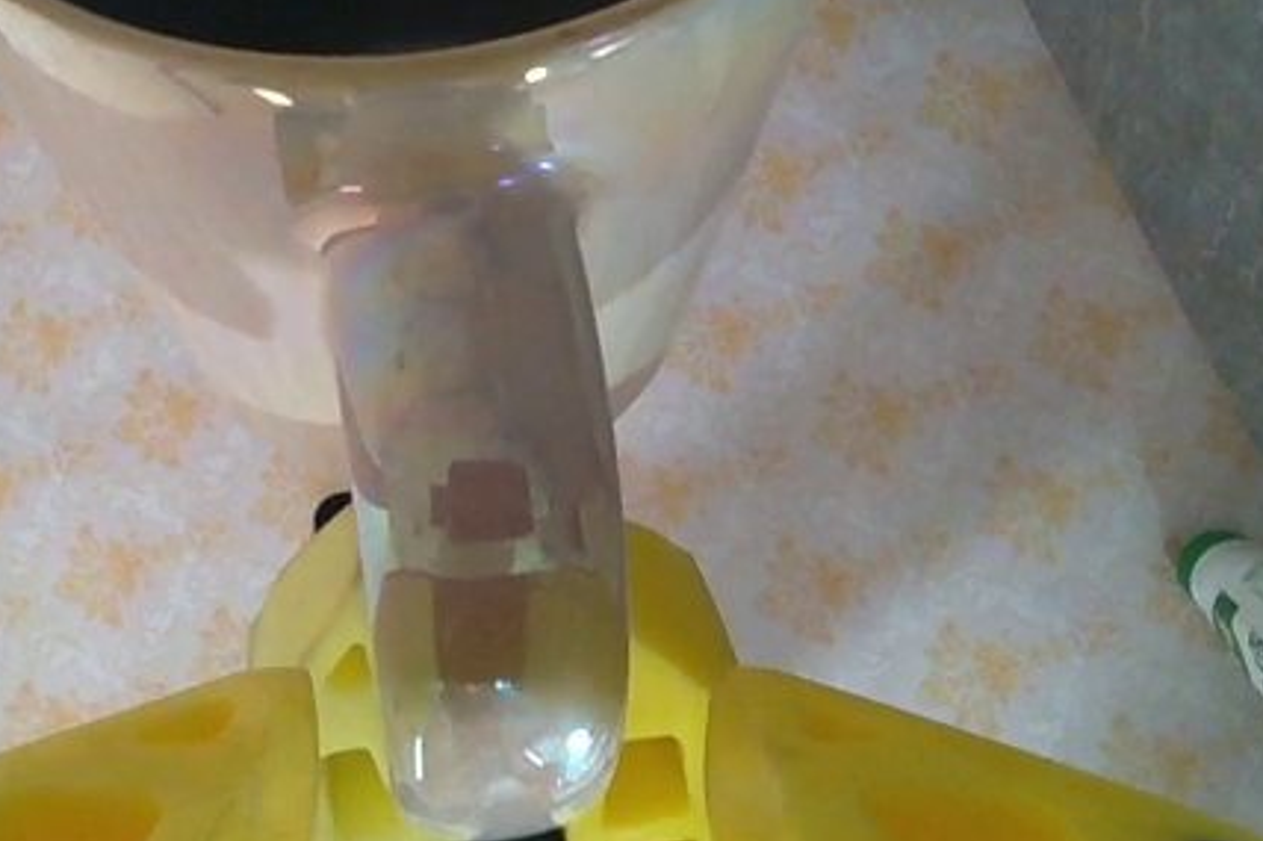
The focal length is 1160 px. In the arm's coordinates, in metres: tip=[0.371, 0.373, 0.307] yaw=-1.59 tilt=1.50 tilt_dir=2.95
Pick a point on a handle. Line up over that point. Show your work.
Handle: at (470, 506)
Spot straight below the gripper: right of the image
Error right in the image ≈ -0.022 m
Error up in the image ≈ 0.009 m
Image right, in the arm's axes = (cos(yaw), sin(yaw)) = (cos(-1.59), sin(-1.59)) = (-0.019, -1.000)
Image up, in the arm's axes = (-sin(yaw), cos(yaw)) = (1.000, -0.019)
Move = error right * image right + error up * image up = -0.022 * (-0.019, -1.000) + 0.009 * (1.000, -0.019) = (0.009, 0.022) m
Target = tip + move = (0.371, 0.373) + (0.009, 0.022) = (0.380, 0.395) m
Length of the move = sqrt(0.009^2 + 0.022^2) = 0.024 m
Lined up to begin with (within 0.02 m)? 0.024 >= 0.02, so no
